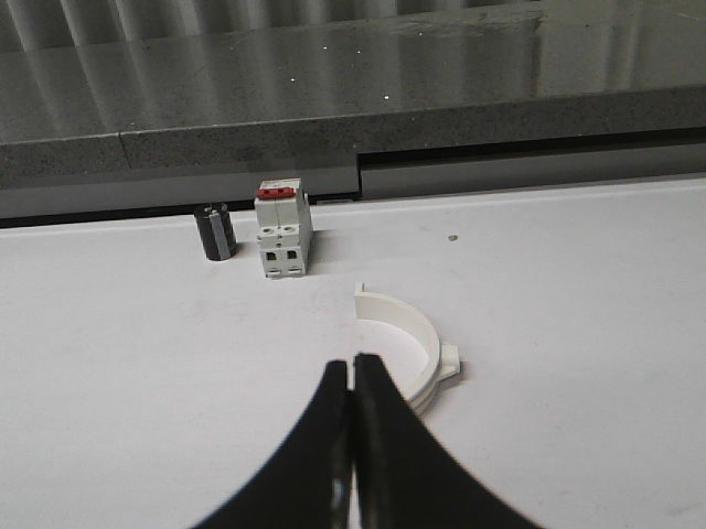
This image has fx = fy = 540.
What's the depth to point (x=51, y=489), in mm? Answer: 304mm
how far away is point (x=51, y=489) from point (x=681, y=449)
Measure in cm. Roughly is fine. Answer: 34cm
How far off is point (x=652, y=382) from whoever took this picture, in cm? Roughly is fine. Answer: 32cm
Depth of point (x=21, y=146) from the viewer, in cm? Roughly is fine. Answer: 54cm
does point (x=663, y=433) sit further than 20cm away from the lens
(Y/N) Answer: Y
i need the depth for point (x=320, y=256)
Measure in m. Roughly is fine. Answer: 0.49m
